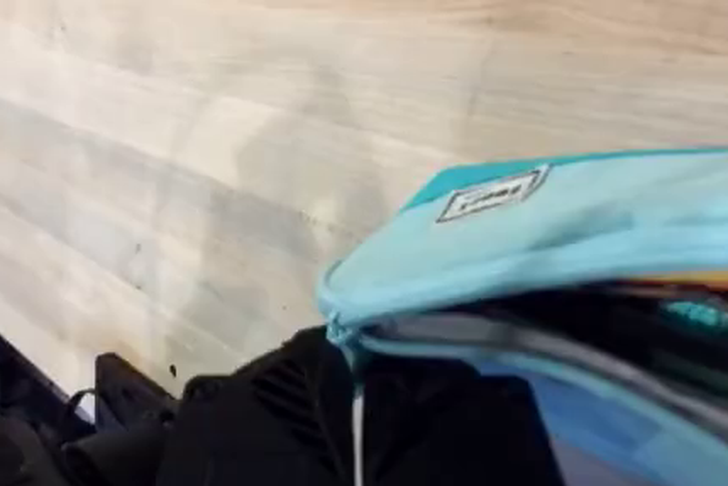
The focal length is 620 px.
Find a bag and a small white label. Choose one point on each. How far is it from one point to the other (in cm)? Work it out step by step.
Bag: pixel (520, 227), depth ≈ 16.8 cm
Small white label: pixel (505, 192), depth ≈ 19.3 cm
Gap in the image plane ≈ 1.4 cm
Depth gap = 19.3 − 16.8 = 2.5 cm
Total distance = √(gap in the image plane² + depth gap²) = √(1.4² + 2.5²) = 2.9 cm
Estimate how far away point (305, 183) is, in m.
0.30
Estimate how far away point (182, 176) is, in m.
0.36
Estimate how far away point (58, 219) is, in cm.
47.1
